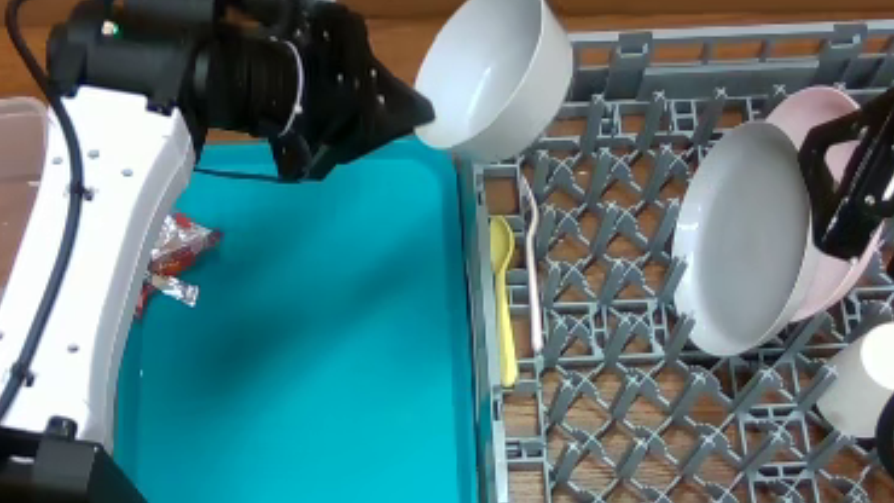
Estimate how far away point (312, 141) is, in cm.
69.7
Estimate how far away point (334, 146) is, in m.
0.701
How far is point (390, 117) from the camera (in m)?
0.704
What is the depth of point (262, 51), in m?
0.655
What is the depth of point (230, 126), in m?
0.663
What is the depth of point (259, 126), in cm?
67.0
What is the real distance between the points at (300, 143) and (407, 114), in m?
0.075
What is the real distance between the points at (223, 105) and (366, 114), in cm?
11.6
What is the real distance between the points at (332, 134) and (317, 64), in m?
0.043
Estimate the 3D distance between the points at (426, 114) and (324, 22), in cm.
10.0
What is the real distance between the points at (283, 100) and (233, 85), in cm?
5.8
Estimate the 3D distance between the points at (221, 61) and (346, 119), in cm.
13.5
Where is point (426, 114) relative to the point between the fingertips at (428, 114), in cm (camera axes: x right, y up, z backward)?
-0.2, -0.3, 1.2
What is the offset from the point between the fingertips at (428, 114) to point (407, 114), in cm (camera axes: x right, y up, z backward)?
-1.5, -0.8, 3.0
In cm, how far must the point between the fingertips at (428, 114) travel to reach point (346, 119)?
8.1
